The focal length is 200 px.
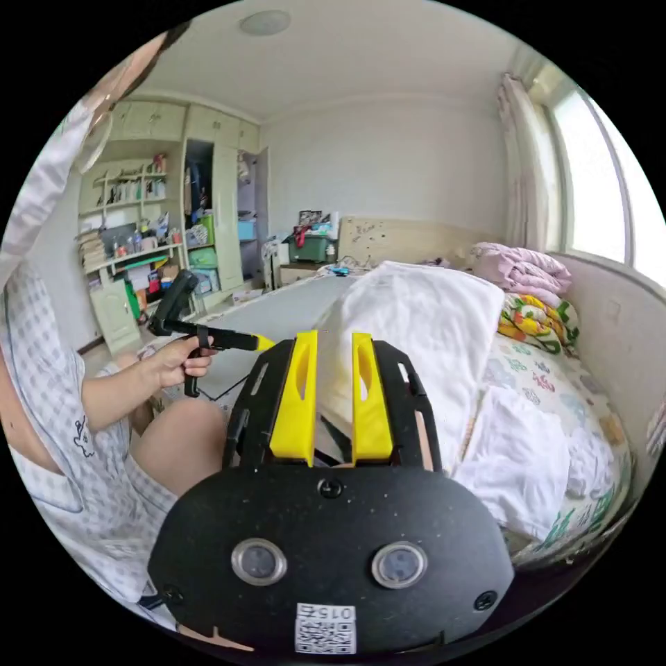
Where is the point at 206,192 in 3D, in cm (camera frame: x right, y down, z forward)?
(-202.9, -240.2, 231.7)

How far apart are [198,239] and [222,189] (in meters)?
0.96

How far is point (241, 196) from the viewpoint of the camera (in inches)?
117.58

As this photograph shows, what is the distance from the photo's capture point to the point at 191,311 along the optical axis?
257.1 cm

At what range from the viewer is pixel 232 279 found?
321.1cm

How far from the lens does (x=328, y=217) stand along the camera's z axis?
2.78 metres

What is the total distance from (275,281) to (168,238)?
183.7 cm

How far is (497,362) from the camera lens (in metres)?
0.67

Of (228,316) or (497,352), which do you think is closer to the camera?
(497,352)

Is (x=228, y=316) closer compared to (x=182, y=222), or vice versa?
(x=228, y=316)

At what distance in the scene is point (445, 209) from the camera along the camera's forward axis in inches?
83.83

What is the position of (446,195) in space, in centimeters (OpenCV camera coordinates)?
(162.8, -199.4, 203.7)

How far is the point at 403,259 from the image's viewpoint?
8.368 feet

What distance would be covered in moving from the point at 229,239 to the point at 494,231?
163.36 inches

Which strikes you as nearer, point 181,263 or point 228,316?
point 228,316

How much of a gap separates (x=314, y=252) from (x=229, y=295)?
1752 millimetres

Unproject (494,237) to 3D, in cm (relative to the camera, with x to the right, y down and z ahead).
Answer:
(230.4, -141.9, 196.6)

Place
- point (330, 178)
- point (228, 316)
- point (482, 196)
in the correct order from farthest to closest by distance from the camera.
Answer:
point (330, 178)
point (482, 196)
point (228, 316)

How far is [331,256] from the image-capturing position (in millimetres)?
2843

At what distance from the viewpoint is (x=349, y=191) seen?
8.395 feet

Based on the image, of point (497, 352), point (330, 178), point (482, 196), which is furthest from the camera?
point (330, 178)

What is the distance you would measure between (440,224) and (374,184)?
3.741 feet

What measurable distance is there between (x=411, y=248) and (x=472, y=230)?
3.124 feet
